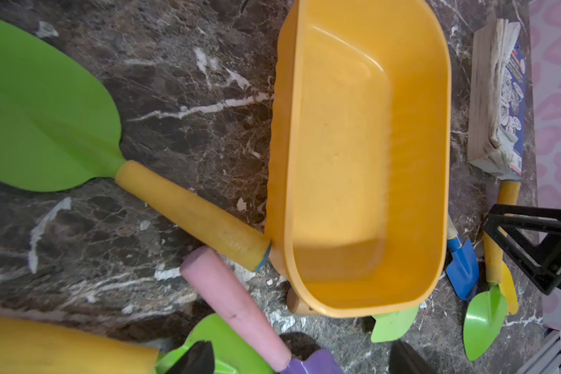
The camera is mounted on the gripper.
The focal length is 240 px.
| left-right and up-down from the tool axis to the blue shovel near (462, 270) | 23 centimeters to the right / 13 centimeters down. |
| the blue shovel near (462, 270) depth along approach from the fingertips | 21 centimeters. |
